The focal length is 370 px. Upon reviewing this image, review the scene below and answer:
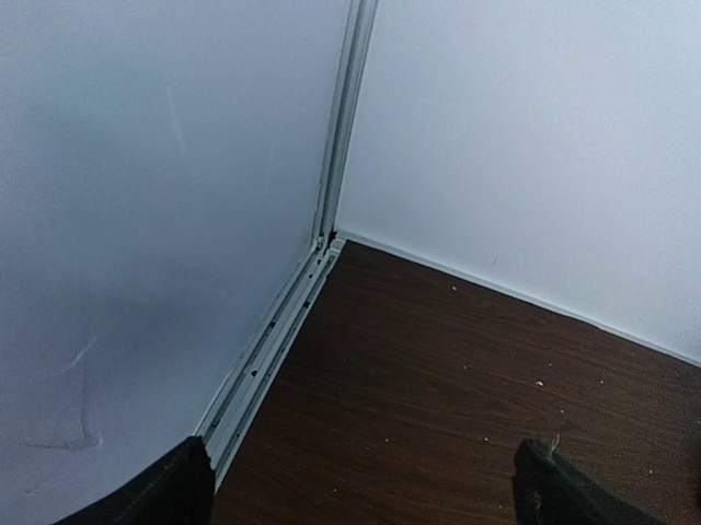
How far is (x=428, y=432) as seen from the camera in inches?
16.15

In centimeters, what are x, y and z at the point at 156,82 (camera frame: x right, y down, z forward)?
(-11.2, -10.6, 16.4)

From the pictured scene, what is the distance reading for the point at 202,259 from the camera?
292mm

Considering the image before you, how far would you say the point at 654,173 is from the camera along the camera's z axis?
0.438 m

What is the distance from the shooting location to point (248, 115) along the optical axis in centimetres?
28.3

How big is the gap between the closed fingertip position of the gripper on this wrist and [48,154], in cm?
17.2

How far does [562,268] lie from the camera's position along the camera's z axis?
1.948ft

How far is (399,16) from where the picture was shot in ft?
1.397

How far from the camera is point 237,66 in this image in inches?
9.21

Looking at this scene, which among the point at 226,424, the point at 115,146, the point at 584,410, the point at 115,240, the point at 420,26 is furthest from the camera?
the point at 584,410

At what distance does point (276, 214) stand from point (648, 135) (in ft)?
1.818

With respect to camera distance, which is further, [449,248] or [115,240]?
[449,248]

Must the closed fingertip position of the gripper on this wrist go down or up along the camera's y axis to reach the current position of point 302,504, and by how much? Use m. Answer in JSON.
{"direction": "down", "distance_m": 0.183}

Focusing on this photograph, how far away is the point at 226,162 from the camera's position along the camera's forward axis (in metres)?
0.280

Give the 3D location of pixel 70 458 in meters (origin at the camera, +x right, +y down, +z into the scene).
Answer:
(-0.189, 0.121, 0.169)

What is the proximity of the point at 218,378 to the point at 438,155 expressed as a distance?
44.3 cm

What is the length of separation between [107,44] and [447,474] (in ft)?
1.555

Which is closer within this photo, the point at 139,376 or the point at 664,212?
the point at 139,376

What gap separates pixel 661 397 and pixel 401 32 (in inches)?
30.06

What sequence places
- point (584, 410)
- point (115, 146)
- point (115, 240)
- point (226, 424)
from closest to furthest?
point (115, 146), point (115, 240), point (226, 424), point (584, 410)

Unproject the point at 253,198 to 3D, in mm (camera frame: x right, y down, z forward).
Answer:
(-108, -76, 358)

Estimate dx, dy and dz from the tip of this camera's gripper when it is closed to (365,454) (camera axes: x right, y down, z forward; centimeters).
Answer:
(0.5, 14.8, 28.5)

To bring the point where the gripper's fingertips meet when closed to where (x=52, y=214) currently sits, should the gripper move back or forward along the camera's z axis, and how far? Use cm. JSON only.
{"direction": "forward", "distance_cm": 3.4}

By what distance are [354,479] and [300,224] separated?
1.191ft

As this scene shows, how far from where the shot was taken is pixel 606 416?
0.461m

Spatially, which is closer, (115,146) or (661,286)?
(115,146)

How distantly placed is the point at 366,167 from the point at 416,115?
124 millimetres
